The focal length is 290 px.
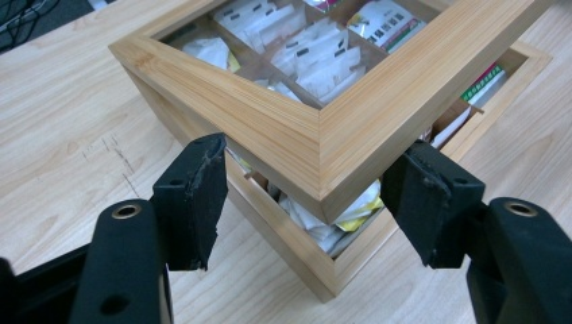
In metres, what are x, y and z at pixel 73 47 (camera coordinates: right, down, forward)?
(-0.254, -0.137, 0.347)

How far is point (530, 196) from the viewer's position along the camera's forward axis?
0.774 ft

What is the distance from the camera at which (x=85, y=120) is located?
0.961ft

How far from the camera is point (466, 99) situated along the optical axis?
21.2 cm

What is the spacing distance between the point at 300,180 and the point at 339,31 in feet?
0.602

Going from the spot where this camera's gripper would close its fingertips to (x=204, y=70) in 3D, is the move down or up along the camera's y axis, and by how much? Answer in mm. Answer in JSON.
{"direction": "up", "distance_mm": 47}

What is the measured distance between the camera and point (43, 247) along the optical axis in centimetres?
23.3

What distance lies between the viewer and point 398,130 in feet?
0.287

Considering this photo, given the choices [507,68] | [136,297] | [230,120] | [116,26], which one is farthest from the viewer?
[116,26]

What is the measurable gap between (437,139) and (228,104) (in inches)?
5.09

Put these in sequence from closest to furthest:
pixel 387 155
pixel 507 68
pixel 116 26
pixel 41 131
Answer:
pixel 387 155, pixel 507 68, pixel 41 131, pixel 116 26

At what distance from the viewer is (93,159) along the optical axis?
0.887 feet

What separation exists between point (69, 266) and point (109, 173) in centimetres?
22.6

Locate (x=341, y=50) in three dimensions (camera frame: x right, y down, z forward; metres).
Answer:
(0.042, -0.085, 0.222)

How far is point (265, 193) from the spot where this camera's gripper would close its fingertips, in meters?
0.066

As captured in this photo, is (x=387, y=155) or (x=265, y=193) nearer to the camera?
(x=387, y=155)

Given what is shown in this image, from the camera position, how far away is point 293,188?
0.296ft

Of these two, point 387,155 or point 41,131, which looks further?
point 41,131

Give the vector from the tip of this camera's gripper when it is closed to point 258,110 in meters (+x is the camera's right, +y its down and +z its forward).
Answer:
(-0.016, -0.017, 0.011)

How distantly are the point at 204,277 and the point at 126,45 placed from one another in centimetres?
18.3

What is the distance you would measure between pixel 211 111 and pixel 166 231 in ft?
0.225

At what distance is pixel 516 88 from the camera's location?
7.68 inches

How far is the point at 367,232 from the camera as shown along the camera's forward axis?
0.515ft

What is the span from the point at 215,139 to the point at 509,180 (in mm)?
255

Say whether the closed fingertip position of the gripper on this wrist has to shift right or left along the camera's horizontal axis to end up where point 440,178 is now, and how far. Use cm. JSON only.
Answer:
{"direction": "right", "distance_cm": 3.7}

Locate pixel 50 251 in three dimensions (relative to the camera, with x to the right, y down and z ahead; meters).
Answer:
(-0.188, 0.071, 0.231)

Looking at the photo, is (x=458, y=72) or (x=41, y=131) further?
(x=41, y=131)
